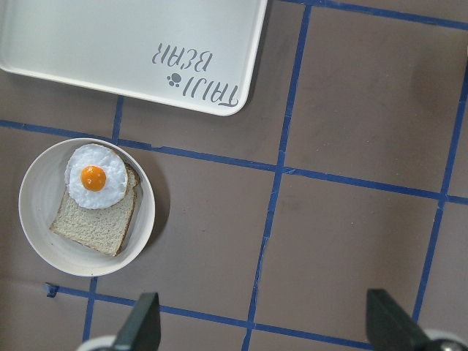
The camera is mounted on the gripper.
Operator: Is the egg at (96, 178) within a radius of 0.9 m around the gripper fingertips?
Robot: Yes
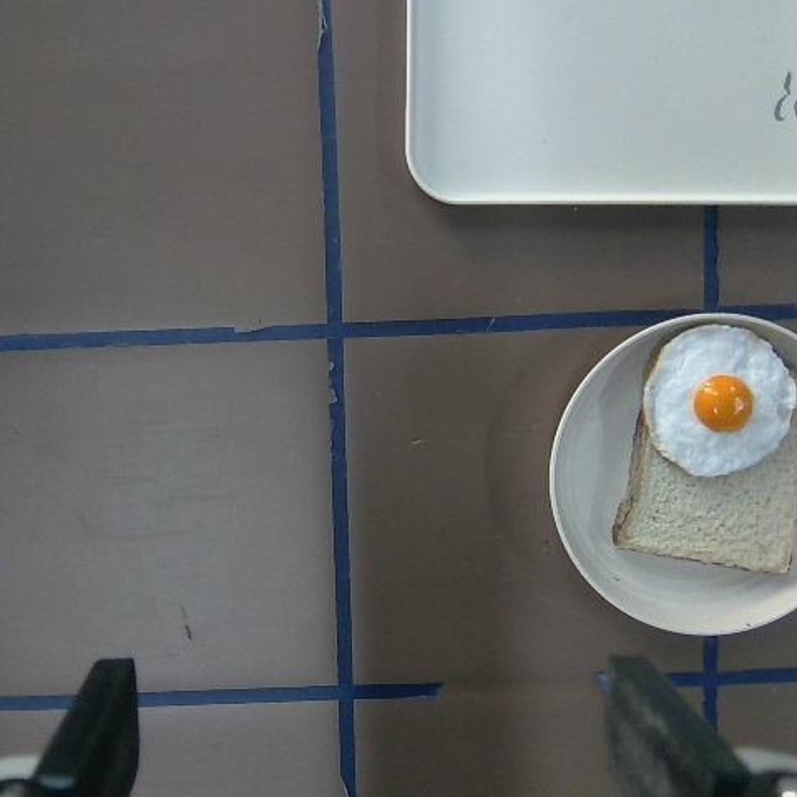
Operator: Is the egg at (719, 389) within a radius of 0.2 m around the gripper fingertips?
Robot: No
